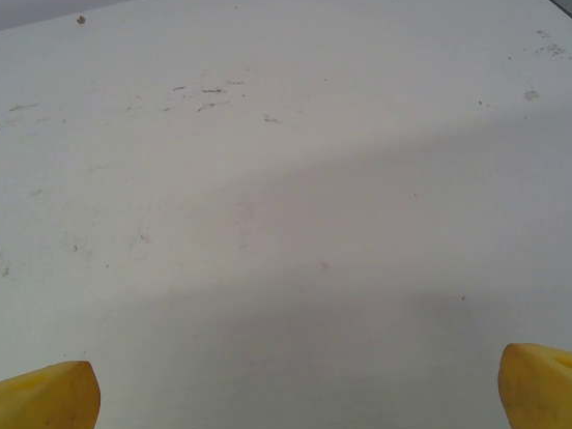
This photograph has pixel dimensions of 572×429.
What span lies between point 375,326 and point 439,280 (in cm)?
3.3

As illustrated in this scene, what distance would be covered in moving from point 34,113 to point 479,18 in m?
0.31

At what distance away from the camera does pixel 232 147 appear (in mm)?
225

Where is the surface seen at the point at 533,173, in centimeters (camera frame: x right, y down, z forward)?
(11.4, -1.9, 18.5)

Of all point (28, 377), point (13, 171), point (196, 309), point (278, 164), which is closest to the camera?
point (28, 377)

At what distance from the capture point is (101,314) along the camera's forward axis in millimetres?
173

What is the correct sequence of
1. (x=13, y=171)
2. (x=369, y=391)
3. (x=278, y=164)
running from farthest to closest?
(x=13, y=171)
(x=278, y=164)
(x=369, y=391)

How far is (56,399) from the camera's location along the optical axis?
80mm

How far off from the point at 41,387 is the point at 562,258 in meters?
0.18

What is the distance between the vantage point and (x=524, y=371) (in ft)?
0.27

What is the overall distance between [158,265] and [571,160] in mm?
197

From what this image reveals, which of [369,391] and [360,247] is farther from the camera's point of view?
[360,247]

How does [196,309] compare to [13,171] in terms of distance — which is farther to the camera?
[13,171]

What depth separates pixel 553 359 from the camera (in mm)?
81

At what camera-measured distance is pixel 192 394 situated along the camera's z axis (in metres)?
0.15

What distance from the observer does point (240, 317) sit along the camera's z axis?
0.534 feet

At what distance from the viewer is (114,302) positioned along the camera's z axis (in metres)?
0.18

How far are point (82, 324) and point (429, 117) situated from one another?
7.76 inches

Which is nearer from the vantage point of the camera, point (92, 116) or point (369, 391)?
point (369, 391)

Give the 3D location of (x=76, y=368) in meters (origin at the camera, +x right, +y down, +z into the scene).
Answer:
(-0.046, 0.034, 0.087)

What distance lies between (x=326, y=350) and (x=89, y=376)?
84 millimetres

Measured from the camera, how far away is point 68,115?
10.53 inches

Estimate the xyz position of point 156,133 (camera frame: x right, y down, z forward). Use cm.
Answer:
(-7.7, -4.9, 24.3)
